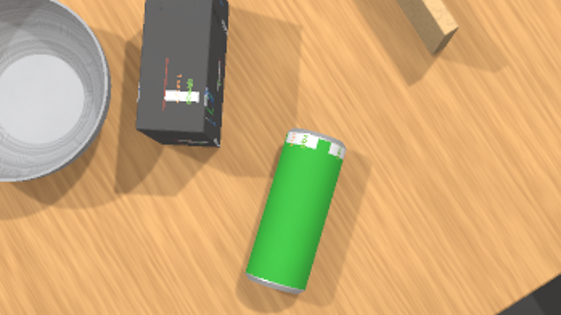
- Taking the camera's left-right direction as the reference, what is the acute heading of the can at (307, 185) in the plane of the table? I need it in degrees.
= 73
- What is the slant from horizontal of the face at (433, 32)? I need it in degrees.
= 90
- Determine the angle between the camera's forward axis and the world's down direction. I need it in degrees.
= 6
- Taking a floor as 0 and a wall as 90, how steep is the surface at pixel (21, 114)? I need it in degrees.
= 0
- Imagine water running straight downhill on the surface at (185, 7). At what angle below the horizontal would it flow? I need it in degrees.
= 0
